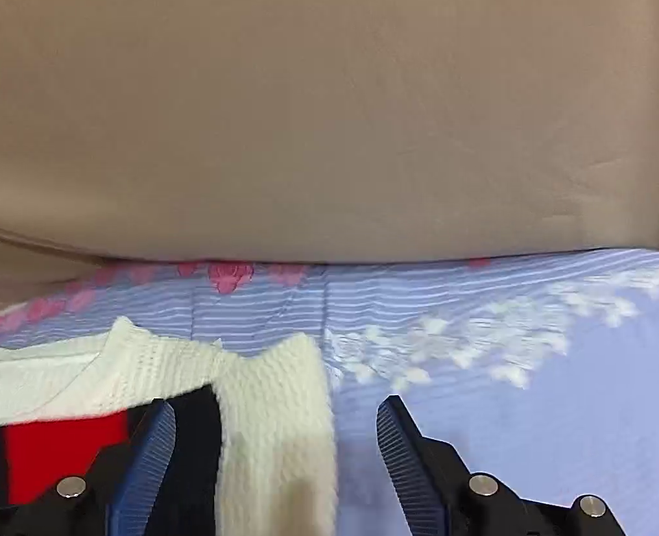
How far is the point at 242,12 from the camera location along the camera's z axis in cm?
16.1

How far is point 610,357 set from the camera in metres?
0.17

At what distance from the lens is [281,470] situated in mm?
158

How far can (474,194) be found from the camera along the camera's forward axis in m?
0.23

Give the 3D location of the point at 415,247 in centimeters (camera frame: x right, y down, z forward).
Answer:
(5.6, -1.4, 26.0)

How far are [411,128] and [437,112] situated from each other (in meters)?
0.02

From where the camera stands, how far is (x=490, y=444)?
155 mm

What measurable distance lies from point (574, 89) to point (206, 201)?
9.09 inches

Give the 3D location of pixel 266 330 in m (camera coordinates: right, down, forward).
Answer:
(-0.035, 0.035, 0.225)

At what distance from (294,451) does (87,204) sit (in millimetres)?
203

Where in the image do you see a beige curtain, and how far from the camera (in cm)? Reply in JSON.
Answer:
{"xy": [272, 98], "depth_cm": 19.2}

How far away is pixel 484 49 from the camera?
17.5 centimetres

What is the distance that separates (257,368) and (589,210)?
0.23m

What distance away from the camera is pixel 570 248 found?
0.21 m

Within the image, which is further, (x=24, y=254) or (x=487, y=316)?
(x=24, y=254)

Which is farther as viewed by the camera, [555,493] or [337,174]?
[337,174]

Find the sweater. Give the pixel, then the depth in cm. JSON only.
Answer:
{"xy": [265, 507], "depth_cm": 14.8}

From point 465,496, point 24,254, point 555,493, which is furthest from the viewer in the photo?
point 24,254

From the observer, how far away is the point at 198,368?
20.8cm
